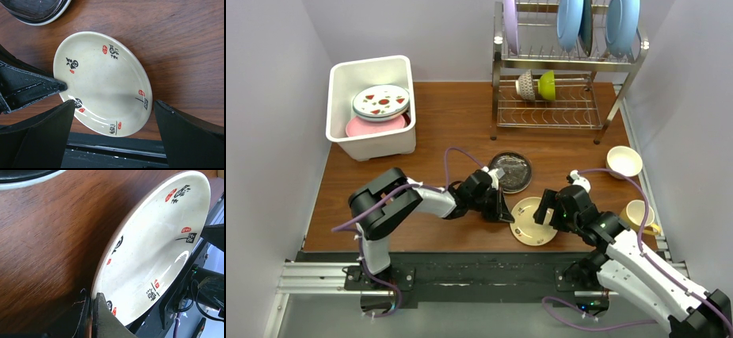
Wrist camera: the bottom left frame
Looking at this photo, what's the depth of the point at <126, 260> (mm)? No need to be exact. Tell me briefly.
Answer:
Roughly 172 mm.
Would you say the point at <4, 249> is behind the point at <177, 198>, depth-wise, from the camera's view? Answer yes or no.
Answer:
no
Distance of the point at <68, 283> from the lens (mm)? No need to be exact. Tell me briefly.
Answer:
132 mm or so.
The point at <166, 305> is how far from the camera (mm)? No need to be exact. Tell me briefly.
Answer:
Maybe 306 mm.
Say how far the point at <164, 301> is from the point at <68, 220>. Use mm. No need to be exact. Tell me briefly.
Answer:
Just about 237 mm.
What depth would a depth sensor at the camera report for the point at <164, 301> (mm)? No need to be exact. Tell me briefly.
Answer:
It's 307 mm away.
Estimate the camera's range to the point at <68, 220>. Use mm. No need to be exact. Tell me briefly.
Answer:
Its depth is about 118 mm.
